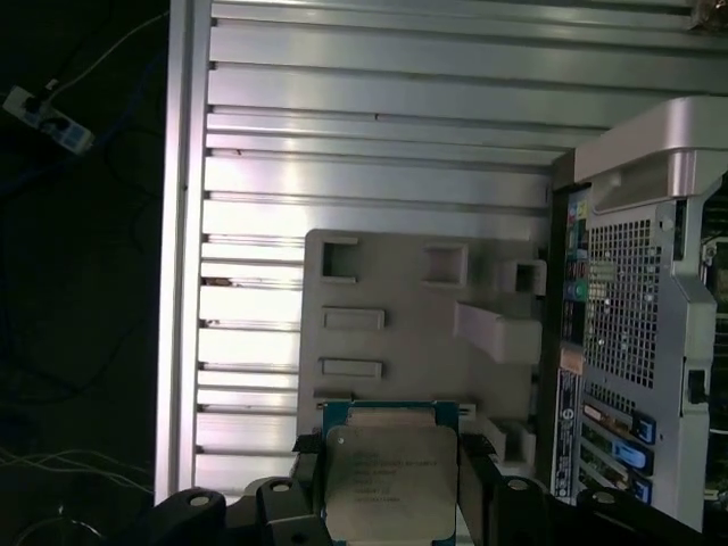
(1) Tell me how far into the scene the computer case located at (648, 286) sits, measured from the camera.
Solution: 29.3 cm
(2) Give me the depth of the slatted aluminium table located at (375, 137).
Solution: 41.7 cm
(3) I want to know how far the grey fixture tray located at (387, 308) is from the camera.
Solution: 41.3 cm
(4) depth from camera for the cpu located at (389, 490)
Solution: 14.0 cm
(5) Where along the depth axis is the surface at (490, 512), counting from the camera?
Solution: 10.7 cm
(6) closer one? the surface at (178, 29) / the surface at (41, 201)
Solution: the surface at (178, 29)
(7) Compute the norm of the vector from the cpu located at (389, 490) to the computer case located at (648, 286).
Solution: 24.4 cm
